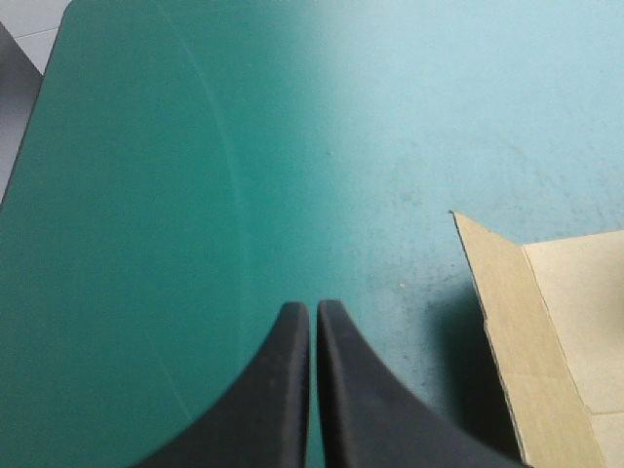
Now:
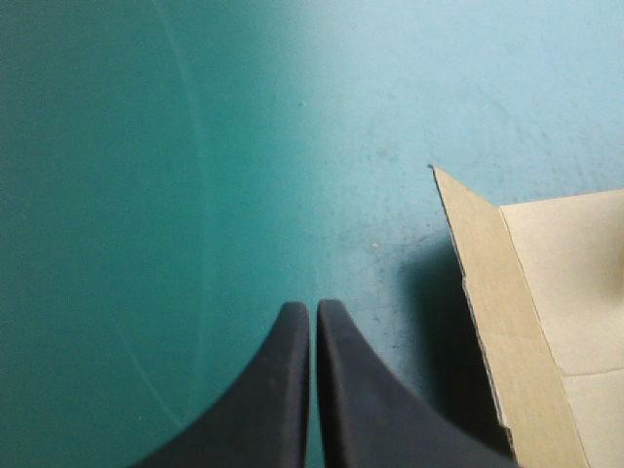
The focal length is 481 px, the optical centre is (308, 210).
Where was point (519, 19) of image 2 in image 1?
[533, 68]
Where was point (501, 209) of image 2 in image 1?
[524, 247]
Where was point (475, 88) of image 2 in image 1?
[493, 134]
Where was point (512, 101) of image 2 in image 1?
[530, 146]
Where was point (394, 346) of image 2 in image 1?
[423, 384]
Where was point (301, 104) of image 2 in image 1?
[329, 153]
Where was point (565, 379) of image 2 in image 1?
[592, 418]
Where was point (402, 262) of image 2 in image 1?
[428, 302]
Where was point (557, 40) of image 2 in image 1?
[571, 87]
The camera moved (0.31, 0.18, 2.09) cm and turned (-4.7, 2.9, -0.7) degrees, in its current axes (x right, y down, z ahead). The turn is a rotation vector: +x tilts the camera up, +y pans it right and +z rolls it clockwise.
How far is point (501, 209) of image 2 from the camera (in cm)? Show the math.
In image 1: (524, 247)
Lens distortion: small
Corrected for the turn = (524, 247) rotated by (4.7, -2.9, 0.7) degrees = (495, 210)
Shift in x = 495 - 501 = -6 px, too small to triangulate
Depth ~ 31.7 cm
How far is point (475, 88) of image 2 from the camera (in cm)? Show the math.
In image 1: (493, 134)
Lens distortion: small
Corrected for the turn = (493, 134) rotated by (4.7, -2.9, 0.7) degrees = (469, 97)
Shift in y = 97 - 88 = 9 px, too small to triangulate
Depth ~ 35.9 cm
